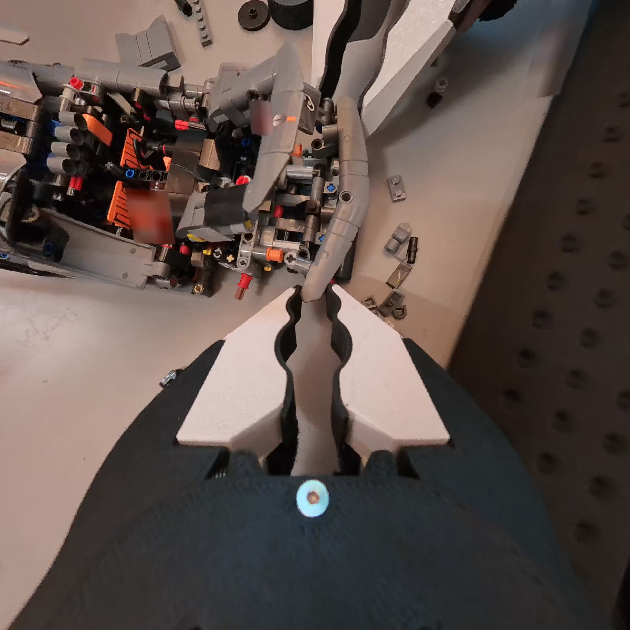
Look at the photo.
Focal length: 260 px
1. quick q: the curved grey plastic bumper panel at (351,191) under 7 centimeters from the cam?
no
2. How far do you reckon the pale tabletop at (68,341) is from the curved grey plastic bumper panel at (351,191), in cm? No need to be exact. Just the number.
21
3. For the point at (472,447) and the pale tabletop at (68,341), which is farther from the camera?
pale tabletop at (68,341)
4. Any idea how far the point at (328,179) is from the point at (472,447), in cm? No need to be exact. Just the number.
15
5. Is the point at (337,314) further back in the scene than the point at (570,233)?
no
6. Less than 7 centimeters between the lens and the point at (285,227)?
no
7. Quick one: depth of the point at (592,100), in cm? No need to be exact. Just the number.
15
